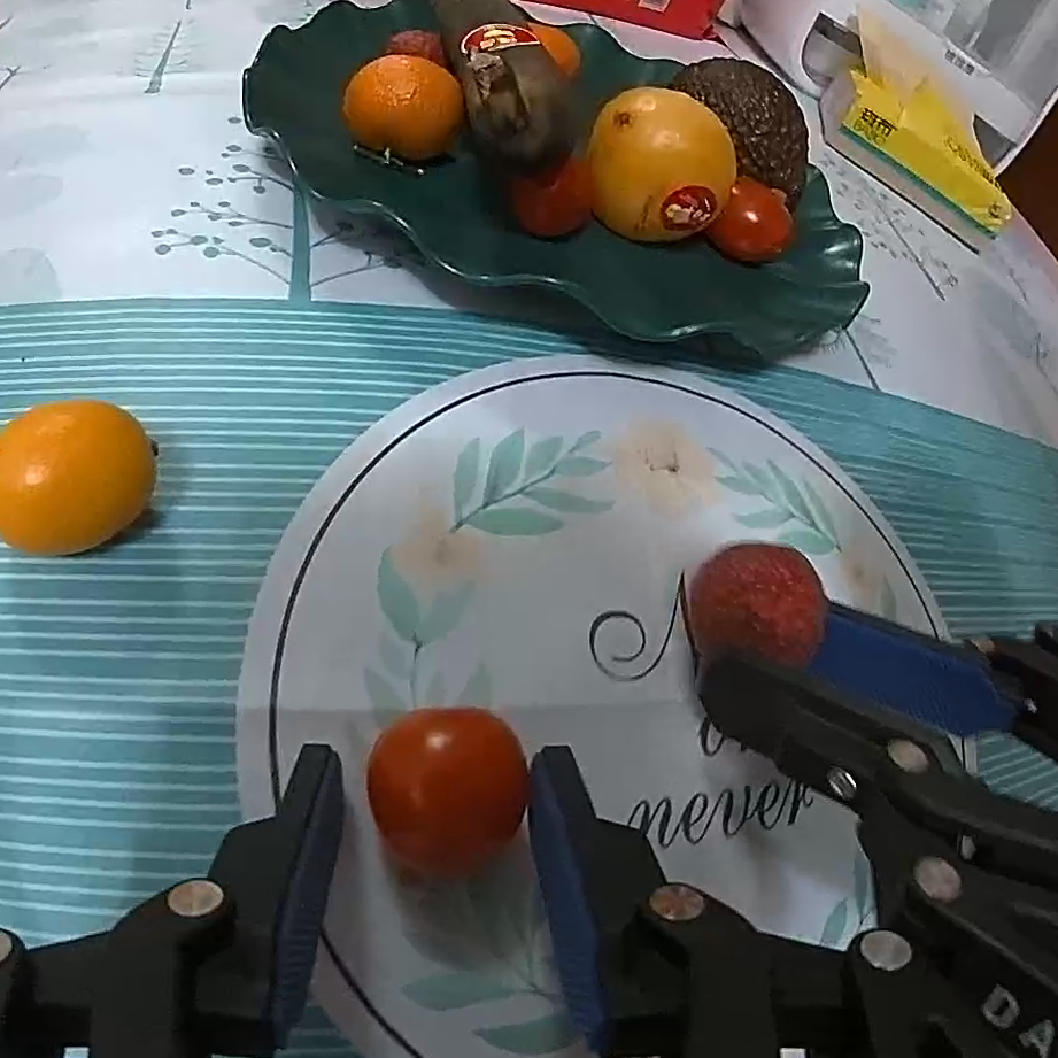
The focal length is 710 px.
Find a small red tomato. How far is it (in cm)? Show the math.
Position in the image: (448, 790)
Edges: (367, 792), (527, 792)
Apparent size = 527 - 367 = 160 px
Real size: about 2.7 cm
Distance = focal length * real size / apparent size = 710 * 2.7 / 160 = 12.0 cm
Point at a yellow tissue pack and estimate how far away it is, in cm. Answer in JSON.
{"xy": [914, 146], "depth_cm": 29.7}
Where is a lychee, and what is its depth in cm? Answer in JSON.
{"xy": [761, 607], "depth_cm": 12.9}
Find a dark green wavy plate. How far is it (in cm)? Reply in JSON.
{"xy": [669, 300], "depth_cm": 19.9}
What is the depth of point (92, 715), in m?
0.124
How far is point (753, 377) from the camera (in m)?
0.202
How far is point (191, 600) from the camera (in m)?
0.138
